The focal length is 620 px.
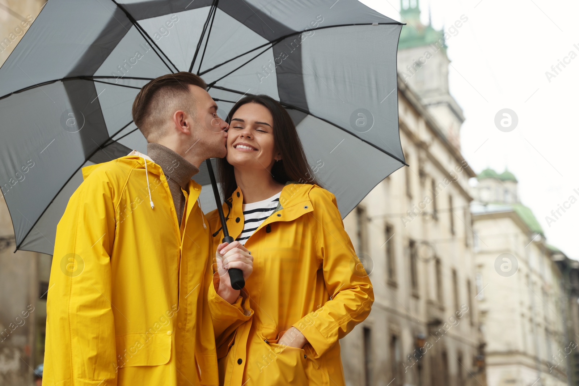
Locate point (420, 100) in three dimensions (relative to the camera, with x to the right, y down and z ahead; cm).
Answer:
(674, -476, 3222)

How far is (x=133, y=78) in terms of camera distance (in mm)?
3758

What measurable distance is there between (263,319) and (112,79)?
1742mm

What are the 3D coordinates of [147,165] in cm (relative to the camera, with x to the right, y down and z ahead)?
(-66, -13, 289)

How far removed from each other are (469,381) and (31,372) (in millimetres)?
29457

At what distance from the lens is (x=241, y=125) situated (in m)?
3.41

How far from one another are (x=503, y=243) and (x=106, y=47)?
2679 inches

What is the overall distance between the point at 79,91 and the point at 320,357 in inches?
80.7

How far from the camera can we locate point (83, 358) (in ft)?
7.53

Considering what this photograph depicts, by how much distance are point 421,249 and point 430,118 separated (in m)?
8.57

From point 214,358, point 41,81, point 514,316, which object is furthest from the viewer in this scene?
point 514,316

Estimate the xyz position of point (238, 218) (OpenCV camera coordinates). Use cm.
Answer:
(-27, 14, 330)

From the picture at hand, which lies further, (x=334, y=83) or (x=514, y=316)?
(x=514, y=316)

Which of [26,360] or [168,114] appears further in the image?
[26,360]

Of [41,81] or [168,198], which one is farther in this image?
[41,81]

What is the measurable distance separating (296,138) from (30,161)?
1.51 meters

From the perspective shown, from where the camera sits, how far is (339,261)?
10.00 ft

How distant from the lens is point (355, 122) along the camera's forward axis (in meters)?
3.75

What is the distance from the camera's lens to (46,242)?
3.76m

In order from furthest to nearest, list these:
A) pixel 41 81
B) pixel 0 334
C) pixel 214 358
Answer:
pixel 0 334
pixel 41 81
pixel 214 358

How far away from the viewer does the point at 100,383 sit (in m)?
2.30

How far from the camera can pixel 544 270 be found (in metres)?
74.2

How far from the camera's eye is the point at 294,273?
9.96 ft
